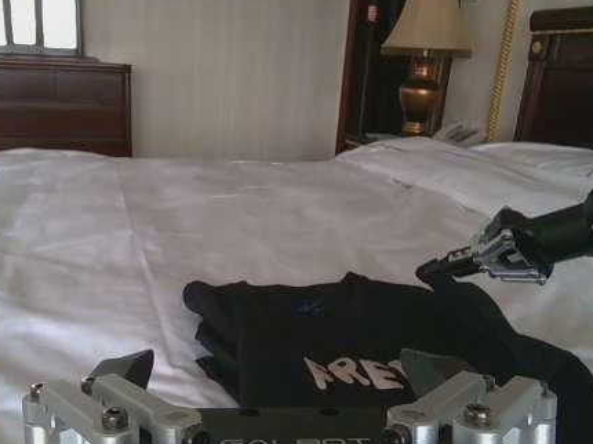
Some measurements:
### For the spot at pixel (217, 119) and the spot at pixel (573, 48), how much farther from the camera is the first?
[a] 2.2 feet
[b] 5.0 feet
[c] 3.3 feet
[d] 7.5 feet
[b] 5.0 feet

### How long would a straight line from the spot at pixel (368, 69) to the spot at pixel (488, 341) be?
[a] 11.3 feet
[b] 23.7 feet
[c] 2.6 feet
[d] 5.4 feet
[a] 11.3 feet

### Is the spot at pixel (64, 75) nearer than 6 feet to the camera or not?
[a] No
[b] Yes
[a] No

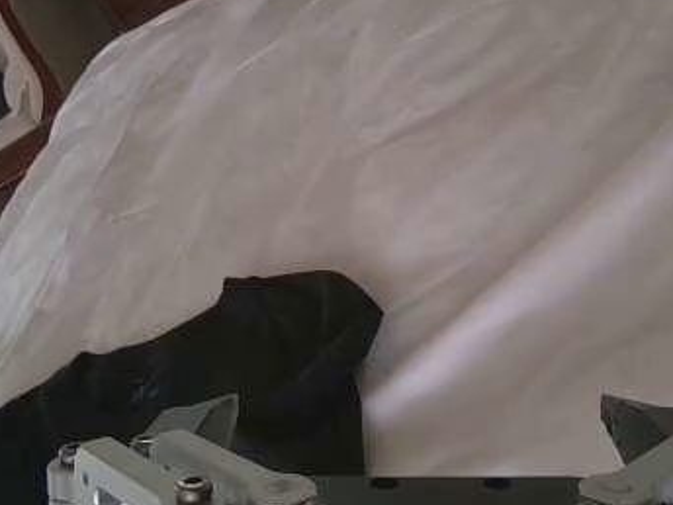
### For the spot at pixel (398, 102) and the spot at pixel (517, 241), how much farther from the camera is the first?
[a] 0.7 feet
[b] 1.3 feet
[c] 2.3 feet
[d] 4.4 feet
[a] 0.7 feet

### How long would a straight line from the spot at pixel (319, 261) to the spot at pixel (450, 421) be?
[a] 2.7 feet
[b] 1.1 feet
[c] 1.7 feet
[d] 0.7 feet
[d] 0.7 feet

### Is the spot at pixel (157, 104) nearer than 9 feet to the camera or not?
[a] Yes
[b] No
[a] Yes

